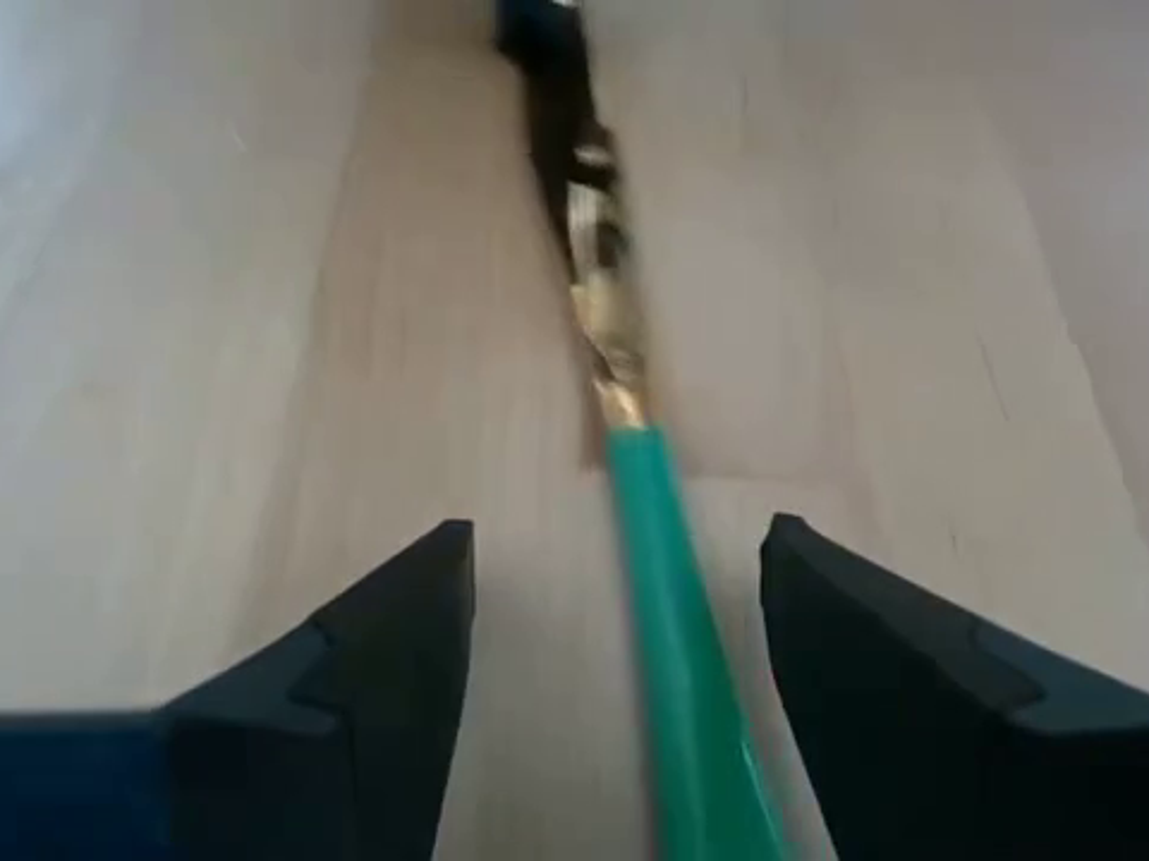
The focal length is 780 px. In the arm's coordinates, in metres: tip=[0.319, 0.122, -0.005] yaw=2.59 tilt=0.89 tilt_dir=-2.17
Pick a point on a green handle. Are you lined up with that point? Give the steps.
Green handle: at (714, 804)
Spot straight below the gripper: (613, 590)
Error right in the image: about 0.013 m
Error up in the image: about -0.030 m
Image right, in the arm's axes = (cos(yaw), sin(yaw)) = (cos(2.59), sin(2.59)) = (-0.852, 0.524)
Image up, in the arm's axes = (-sin(yaw), cos(yaw)) = (-0.524, -0.852)
Move = error right * image right + error up * image up = 0.013 * (-0.852, 0.524) + (-0.030) * (-0.524, -0.852) = (0.005, 0.032) m
New position = tip + move = (0.319, 0.122) + (0.005, 0.032) = (0.324, 0.154) m
Length of the move = sqrt(0.005^2 + 0.032^2) = 0.032 m
Lined up (within 0.02 m)? 0.032 >= 0.02, so no
